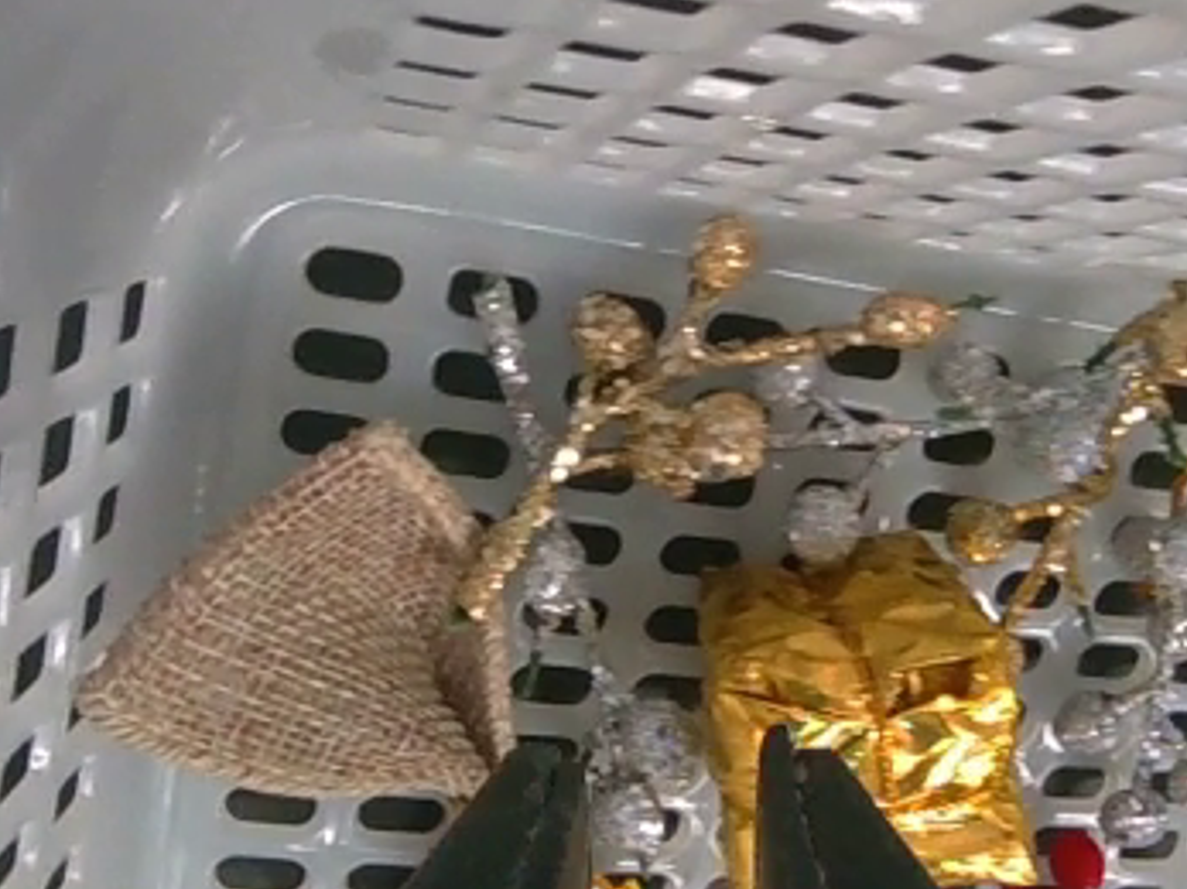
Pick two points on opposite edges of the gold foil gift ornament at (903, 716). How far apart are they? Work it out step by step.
Actual span ≈ 3.5 cm
Opposite edges: (708, 743), (1017, 701)
Span in the image = sqrt((1017 - 708)^2 + (743 - 701)^2) = 312 px
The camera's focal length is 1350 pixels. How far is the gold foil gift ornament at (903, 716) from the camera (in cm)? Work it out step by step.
Depth = focal length * actual span / span in the image = 1350 * 3.5 / 312 = 15.1 cm
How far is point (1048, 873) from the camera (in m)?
0.191
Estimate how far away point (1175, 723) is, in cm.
19.9
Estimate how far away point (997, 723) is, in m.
0.145
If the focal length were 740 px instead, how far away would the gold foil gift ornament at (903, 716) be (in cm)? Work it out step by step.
Depth = focal length * actual span / span in the image = 740 * 3.5 / 312 = 8.3 cm
